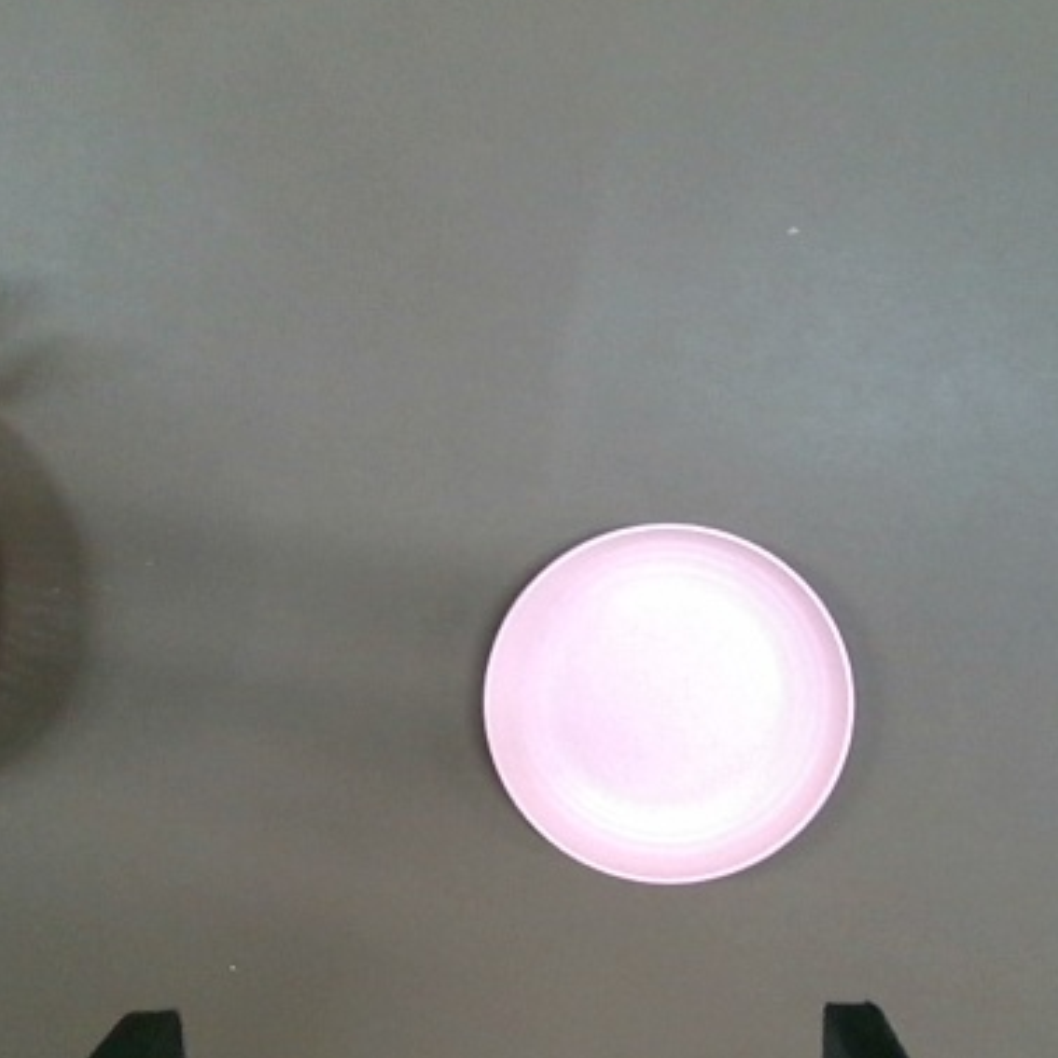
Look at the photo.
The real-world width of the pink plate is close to 8 inches.
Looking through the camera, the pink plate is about 23 inches away.
